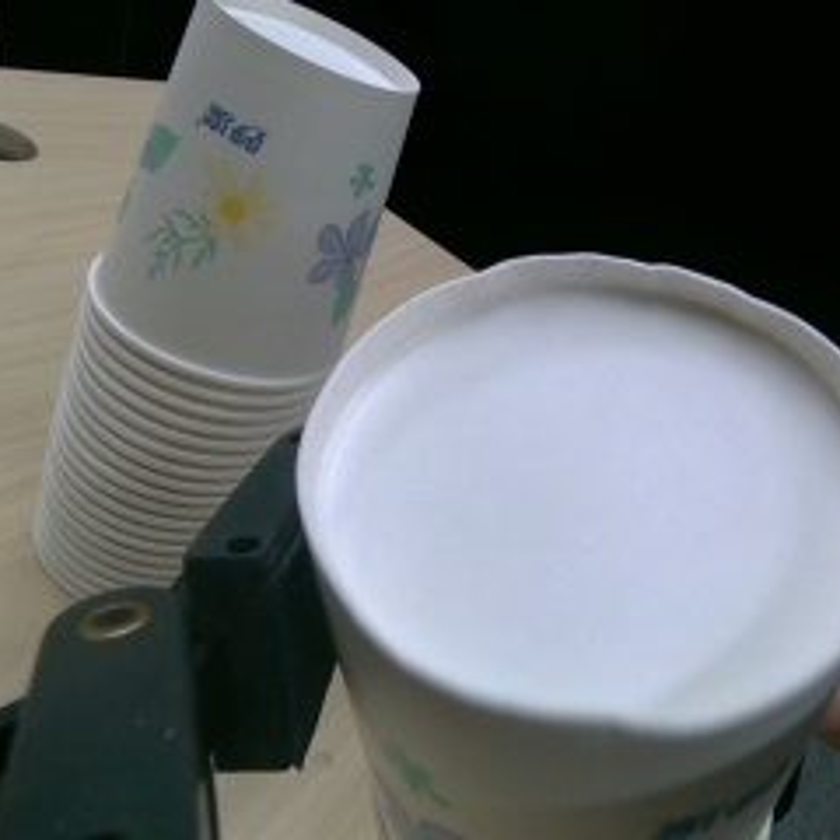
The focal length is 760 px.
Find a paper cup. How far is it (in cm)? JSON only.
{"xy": [243, 232], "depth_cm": 17.7}
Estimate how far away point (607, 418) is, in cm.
7.9
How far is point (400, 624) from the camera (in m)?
0.065
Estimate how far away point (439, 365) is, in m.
0.088
